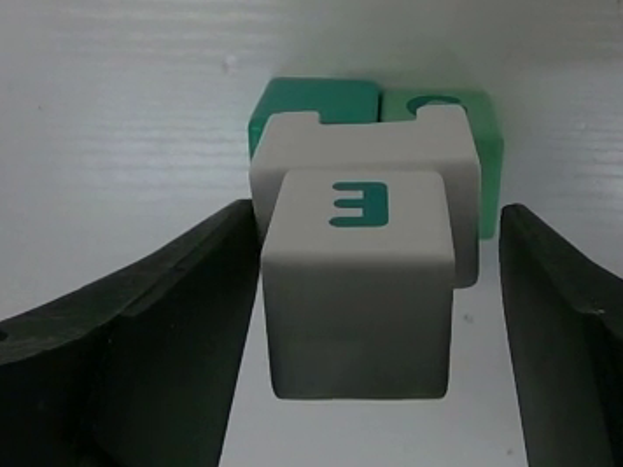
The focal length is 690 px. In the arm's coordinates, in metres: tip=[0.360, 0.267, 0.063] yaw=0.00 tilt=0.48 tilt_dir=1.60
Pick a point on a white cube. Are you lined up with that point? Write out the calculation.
White cube: pixel (359, 249)
Going straight down, the gripper lands at: (377, 219)
Gap right in the picture ≈ 0.000 m
Gap up in the picture ≈ 0.016 m (measured in the arm's xy plane; from this camera angle, the point appears below the landing spot)
Picture right, in the arm's axes = (cos(yaw), sin(yaw)) = (cos(0.00), sin(0.00)) = (1.000, 0.000)
Picture up, in the arm's axes = (-sin(yaw), cos(yaw)) = (0.000, 1.000)
Move = gap right × picture right + gap up × picture up = 0.000 × (1.000, 0.000) + 0.016 × (0.000, 1.000) = (0.000, 0.016) m
Target = tip + move = (0.360, 0.267) + (0.000, 0.016) = (0.360, 0.283) m
Length of the move = √(0.000² + 0.016²) = 0.016 m
Lined up (within 0.02 m)? 0.016 < 0.02, so yes
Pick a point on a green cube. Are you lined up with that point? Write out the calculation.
Green cube: pixel (343, 100)
Going straight down, the gripper lands at: (377, 219)
Gap right in the picture ≈ -0.010 m
Gap up in the picture ≈ 0.016 m
Picture right, in the arm's axes = (cos(yaw), sin(yaw)) = (cos(0.00), sin(0.00)) = (1.000, 0.000)
Picture up, in the arm's axes = (-sin(yaw), cos(yaw)) = (0.000, 1.000)
Move = gap right × picture right + gap up × picture up = -0.010 × (1.000, 0.000) + 0.016 × (0.000, 1.000) = (-0.010, 0.016) m
Target = tip + move = (0.360, 0.267) + (-0.010, 0.016) = (0.350, 0.283) m
Length of the move = √((-0.010)² + 0.016²) = 0.019 m
Lined up (within 0.02 m)? 0.019 < 0.02, so yes
